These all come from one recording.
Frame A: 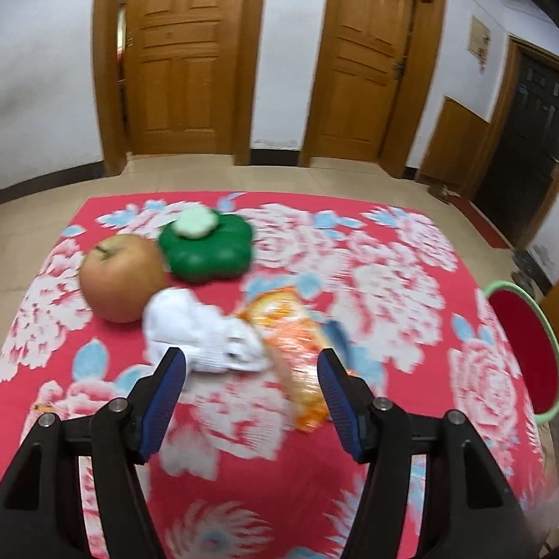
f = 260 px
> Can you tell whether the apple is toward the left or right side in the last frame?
Left
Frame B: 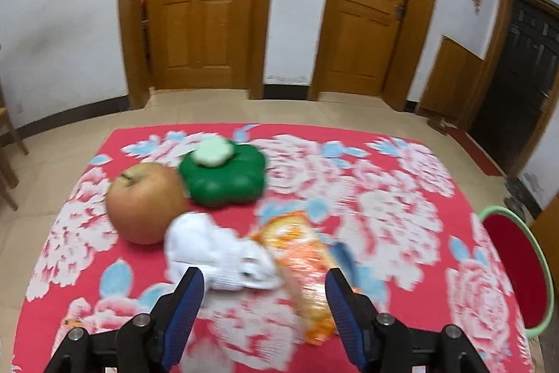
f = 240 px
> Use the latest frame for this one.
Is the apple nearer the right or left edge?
Left
